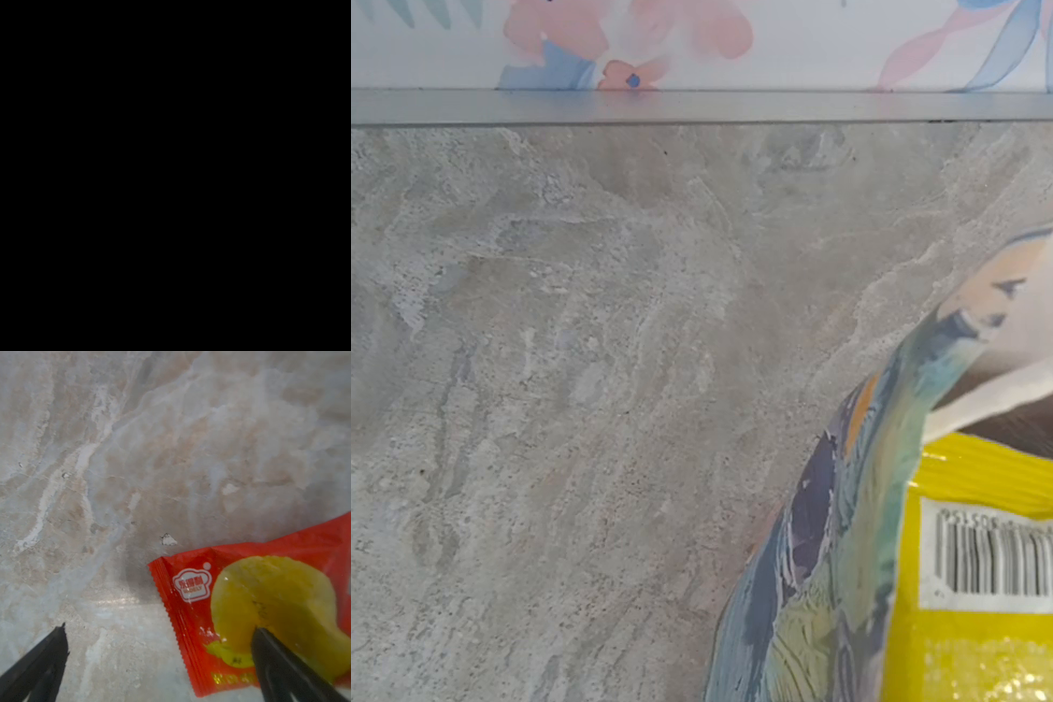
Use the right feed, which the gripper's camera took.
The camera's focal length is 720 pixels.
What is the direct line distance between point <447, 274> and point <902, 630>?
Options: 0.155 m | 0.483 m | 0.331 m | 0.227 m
0.331 m

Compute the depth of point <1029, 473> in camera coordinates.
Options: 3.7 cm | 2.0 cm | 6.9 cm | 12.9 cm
12.9 cm

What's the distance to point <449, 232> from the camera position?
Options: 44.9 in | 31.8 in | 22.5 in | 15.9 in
15.9 in

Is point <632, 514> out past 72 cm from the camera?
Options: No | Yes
No

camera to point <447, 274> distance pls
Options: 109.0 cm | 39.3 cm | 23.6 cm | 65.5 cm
39.3 cm

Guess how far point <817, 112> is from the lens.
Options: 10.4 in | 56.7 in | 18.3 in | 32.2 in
18.3 in

